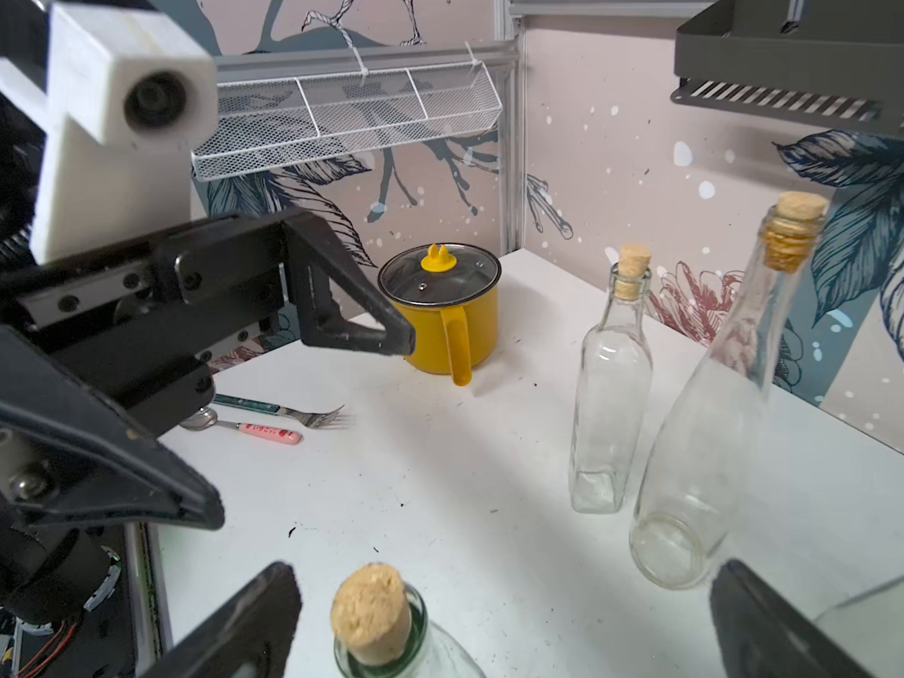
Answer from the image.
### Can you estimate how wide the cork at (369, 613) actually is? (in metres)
0.022 metres.

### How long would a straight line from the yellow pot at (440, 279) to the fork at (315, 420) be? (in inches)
9.4 inches.

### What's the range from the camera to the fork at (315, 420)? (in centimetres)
55.3 centimetres.

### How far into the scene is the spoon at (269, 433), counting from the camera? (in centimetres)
52.9 centimetres.

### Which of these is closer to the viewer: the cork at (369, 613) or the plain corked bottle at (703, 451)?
The cork.

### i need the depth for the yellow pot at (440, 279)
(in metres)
0.569 metres.

